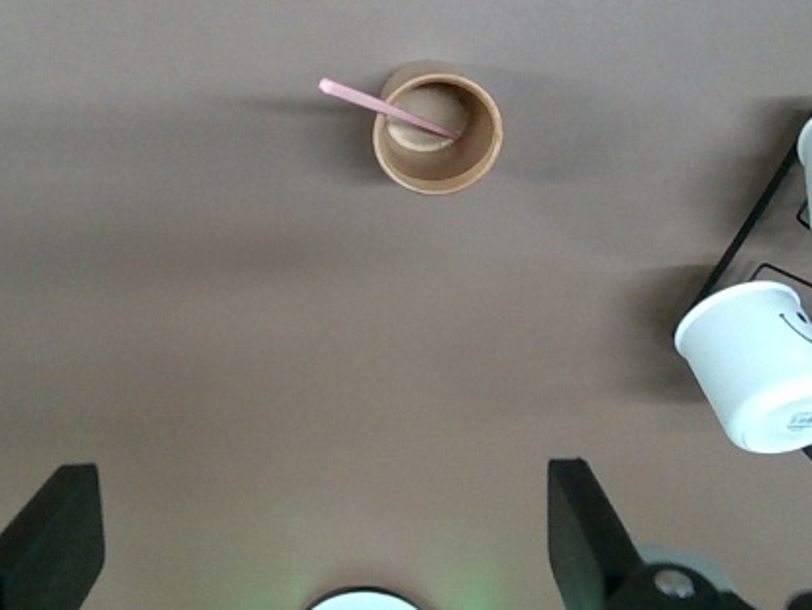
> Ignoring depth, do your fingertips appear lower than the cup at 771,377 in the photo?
Yes.
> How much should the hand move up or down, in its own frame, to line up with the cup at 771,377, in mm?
97 mm down.
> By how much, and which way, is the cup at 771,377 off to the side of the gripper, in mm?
270 mm right.
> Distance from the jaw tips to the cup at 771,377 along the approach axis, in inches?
12.4 in.
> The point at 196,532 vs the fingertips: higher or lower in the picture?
Lower.
